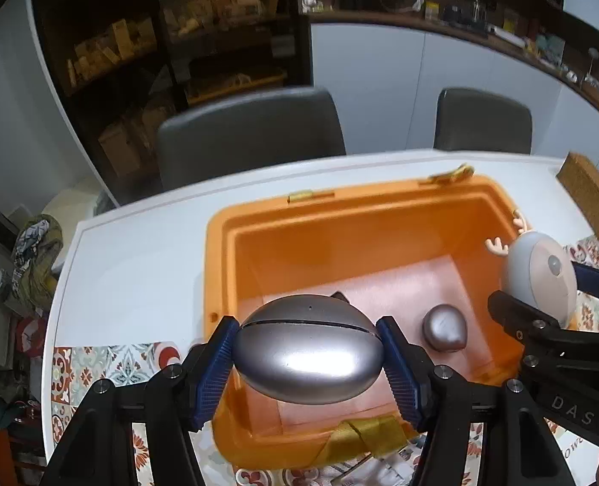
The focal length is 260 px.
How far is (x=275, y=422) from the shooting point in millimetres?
199

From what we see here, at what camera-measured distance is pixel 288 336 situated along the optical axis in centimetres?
9.2

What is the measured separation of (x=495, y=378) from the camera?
0.386 feet

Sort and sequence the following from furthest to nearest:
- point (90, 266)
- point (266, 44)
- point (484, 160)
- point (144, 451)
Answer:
point (266, 44) → point (484, 160) → point (90, 266) → point (144, 451)

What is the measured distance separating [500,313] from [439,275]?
0.207m

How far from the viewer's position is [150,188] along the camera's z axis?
0.960m

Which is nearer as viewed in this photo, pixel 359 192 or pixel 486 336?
pixel 359 192

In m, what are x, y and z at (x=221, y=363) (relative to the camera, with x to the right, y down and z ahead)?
(-0.029, 0.044, 0.087)

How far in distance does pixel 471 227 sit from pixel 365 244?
13.7 centimetres

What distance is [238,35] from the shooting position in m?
1.023

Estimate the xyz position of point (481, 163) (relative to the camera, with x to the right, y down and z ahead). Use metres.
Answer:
(0.412, -0.186, 0.472)

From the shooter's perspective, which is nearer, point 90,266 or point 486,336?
point 486,336

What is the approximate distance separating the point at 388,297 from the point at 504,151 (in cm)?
58.6

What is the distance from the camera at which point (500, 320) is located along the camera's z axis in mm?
110

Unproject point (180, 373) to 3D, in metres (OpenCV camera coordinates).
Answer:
(-0.039, 0.041, 0.070)

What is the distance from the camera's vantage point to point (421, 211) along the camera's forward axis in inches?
9.18

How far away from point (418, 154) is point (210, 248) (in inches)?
18.55

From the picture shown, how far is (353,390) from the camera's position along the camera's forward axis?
86 millimetres

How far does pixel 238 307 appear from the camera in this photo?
0.181 metres

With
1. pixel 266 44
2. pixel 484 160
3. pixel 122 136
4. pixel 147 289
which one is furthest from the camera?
pixel 266 44

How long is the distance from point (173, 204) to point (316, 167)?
0.274 metres

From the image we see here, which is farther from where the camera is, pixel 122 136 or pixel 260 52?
pixel 260 52
